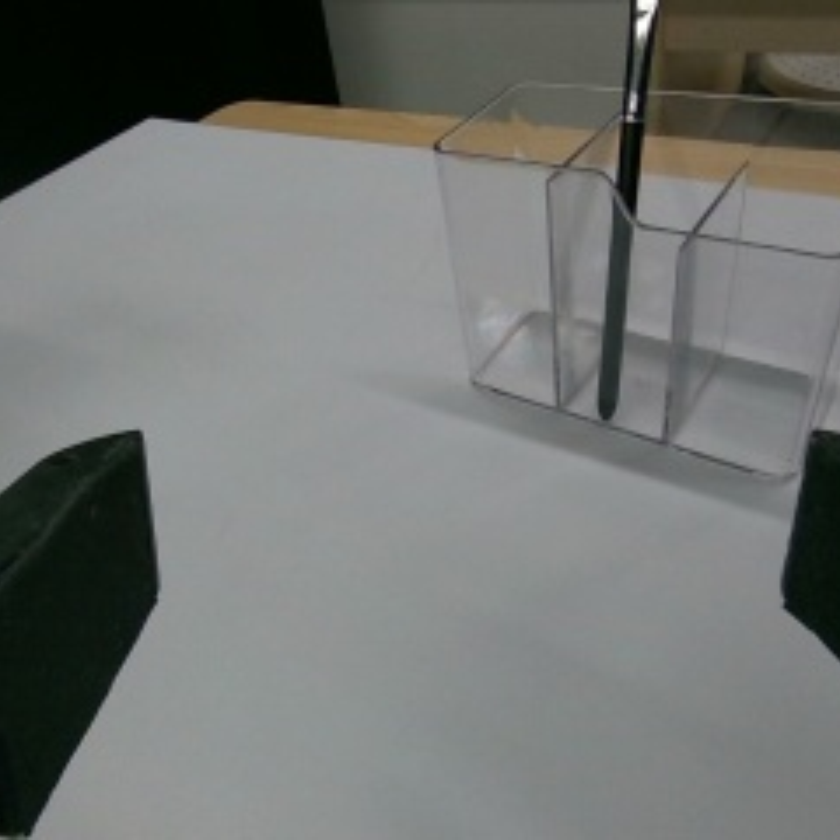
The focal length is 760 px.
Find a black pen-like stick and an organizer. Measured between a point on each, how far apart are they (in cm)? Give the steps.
Black pen-like stick: at (621, 288), depth ≈ 23.5 cm
Organizer: at (764, 169), depth ≈ 24.5 cm
Gap in the image plane ≈ 6.4 cm
Depth gap = 24.5 − 23.5 = 1.0 cm
Distance = √(gap in the image plane² + depth gap²) = √(6.4² + 1.0²) = 6.5 cm
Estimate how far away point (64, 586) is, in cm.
7.3
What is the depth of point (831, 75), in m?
1.651
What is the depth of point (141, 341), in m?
0.383
